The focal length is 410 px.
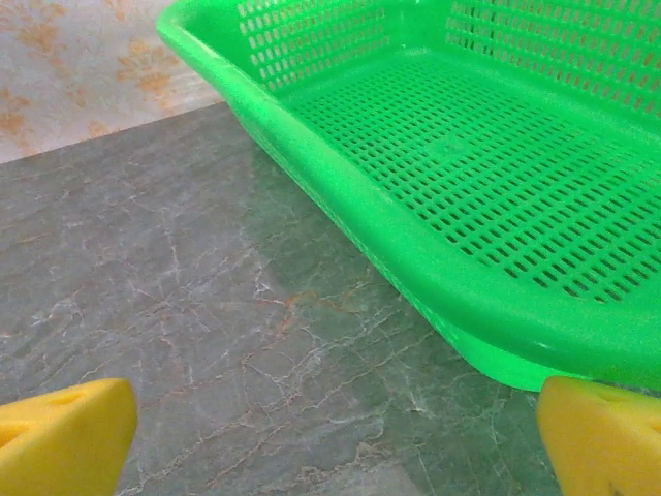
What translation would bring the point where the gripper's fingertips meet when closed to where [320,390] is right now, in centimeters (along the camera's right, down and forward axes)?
(-0.7, 2.9, 8.3)

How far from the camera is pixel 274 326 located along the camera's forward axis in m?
0.203

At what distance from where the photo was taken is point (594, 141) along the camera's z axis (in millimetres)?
258

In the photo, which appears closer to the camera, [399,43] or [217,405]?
[217,405]

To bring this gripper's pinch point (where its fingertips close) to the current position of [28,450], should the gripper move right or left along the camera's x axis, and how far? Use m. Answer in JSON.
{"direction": "left", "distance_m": 0.048}

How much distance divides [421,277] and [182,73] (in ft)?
1.278

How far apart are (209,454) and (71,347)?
0.105 meters

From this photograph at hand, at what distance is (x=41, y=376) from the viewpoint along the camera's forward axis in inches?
7.99

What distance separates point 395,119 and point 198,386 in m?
0.232

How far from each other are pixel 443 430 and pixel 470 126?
213 mm

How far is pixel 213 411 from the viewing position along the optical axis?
6.96 inches

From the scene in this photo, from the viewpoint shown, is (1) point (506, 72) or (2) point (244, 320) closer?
(2) point (244, 320)

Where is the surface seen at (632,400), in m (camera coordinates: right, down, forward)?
(0.057, 0.030, 0.076)

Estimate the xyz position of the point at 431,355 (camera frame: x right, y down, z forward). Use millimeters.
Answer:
(43, 50, 179)

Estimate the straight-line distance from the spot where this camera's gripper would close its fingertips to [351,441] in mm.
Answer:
79

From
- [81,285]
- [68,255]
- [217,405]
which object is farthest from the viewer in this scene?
[68,255]

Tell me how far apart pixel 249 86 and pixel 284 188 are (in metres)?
0.105

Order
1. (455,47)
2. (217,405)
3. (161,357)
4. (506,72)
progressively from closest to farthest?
(217,405) < (161,357) < (506,72) < (455,47)

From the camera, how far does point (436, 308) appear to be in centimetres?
9.4

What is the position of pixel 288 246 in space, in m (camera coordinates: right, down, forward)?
(-0.027, 0.001, 0.241)

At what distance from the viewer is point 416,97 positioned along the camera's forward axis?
0.329 metres

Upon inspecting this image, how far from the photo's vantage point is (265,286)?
222 mm

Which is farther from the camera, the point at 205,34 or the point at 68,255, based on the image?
the point at 205,34

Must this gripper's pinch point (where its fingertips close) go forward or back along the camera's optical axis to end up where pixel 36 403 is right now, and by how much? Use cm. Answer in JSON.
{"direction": "back", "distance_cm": 1.7}

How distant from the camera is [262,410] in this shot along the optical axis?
0.570 feet

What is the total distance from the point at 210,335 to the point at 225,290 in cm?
2.8

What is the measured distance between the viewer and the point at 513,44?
1.039 feet
